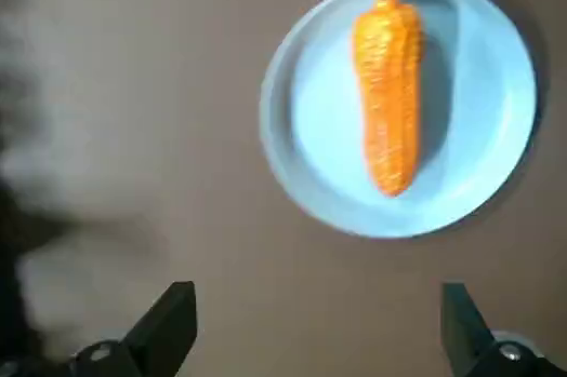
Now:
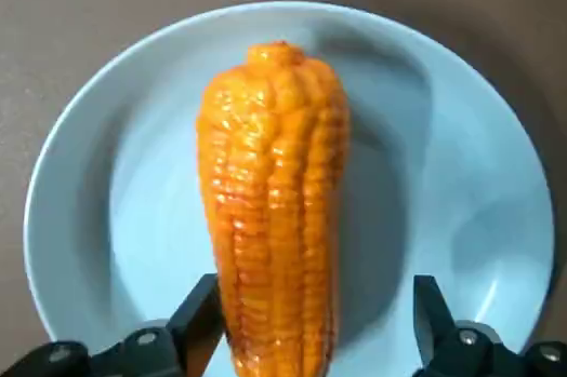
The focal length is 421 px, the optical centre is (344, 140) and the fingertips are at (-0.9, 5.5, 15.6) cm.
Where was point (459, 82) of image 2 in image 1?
[476, 6]
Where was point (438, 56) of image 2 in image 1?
out of view
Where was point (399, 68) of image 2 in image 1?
[443, 3]
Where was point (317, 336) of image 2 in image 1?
[412, 144]
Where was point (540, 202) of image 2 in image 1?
[524, 64]
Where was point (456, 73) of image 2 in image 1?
[474, 1]
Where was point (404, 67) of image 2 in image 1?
[445, 2]
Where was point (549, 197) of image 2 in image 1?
[530, 62]
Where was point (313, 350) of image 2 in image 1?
[410, 152]
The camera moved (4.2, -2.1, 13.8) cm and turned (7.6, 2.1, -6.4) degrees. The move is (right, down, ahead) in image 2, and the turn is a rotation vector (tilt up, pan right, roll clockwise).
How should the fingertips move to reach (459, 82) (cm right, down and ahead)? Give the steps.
In image 1: (476, 6)
Lens distortion: small
With the camera's turn undone = (476, 6) rotated by (-7.6, -2.1, 6.4) degrees = (466, 80)
Parallax in x = 466 − 459 = 7 px, too small to triangulate
Depth ≈ 14.2 cm
Right of the camera = (x − centre x) × depth ÷ focal length = (459 − 344) × 14.2 ÷ 421 = 3.9 cm
Down from the camera = (y − centre y) × depth ÷ focal length = (82 − 140) × 14.2 ÷ 421 = -2.0 cm
Offset = (right, down, depth) − fingertips = (3.9, -2.0, 14.2) − (-0.9, 5.5, 15.6) = (4.8, -7.5, -1.4) cm
Between the fingers? no
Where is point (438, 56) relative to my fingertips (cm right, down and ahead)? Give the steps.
In image 1: out of view, so can't triangulate
Depth ≈ 13.6 cm
Right of the camera = (x − centre x) × depth ÷ focal length = (438 − 344) × 13.6 ÷ 421 = 3.0 cm
Down from the camera = (y − centre y) × depth ÷ focal length = (56 − 140) × 13.6 ÷ 421 = -2.7 cm
Offset = (right, down, depth) − fingertips = (3.0, -2.7, 13.6) − (-0.9, 5.5, 15.6) = (3.9, -8.2, -2.0) cm
Between the fingers? no
